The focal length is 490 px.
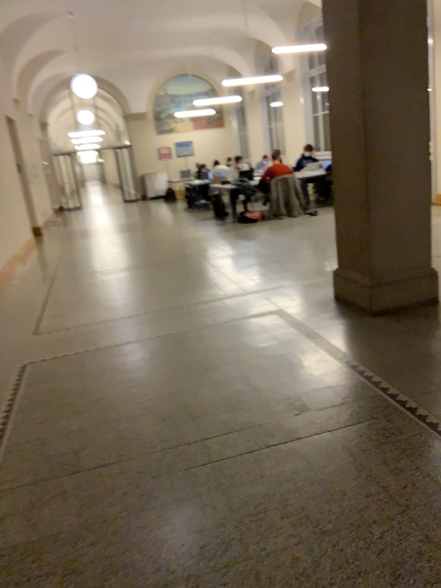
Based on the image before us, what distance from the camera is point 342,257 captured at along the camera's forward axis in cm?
417

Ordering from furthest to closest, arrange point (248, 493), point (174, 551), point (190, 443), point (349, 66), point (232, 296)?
point (232, 296) > point (349, 66) > point (190, 443) > point (248, 493) > point (174, 551)

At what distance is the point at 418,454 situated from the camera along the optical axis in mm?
2133

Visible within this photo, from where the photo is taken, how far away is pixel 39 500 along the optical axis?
2160 millimetres

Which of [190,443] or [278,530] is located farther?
[190,443]

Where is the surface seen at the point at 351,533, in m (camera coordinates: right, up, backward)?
(0.47, -0.88, -1.76)

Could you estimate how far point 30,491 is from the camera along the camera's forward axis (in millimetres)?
2234

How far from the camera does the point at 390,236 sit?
377cm

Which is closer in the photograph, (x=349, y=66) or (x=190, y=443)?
(x=190, y=443)

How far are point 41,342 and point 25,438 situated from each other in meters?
1.60

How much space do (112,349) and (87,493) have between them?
176cm

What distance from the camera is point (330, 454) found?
2.22 meters

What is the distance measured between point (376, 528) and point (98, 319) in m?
3.36

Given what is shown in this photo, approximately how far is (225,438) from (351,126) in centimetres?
246

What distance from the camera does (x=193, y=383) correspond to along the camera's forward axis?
3.09 metres

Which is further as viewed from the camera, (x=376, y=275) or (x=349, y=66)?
(x=376, y=275)

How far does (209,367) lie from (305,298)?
147 centimetres

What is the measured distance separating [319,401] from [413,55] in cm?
254

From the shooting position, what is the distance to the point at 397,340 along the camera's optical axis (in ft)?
10.9

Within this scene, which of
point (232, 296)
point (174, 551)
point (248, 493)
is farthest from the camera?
point (232, 296)

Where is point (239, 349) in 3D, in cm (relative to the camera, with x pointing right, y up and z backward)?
(14, -44, -354)

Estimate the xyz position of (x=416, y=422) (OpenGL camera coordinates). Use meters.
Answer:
(0.94, -0.64, -2.35)

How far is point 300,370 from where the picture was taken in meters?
3.09
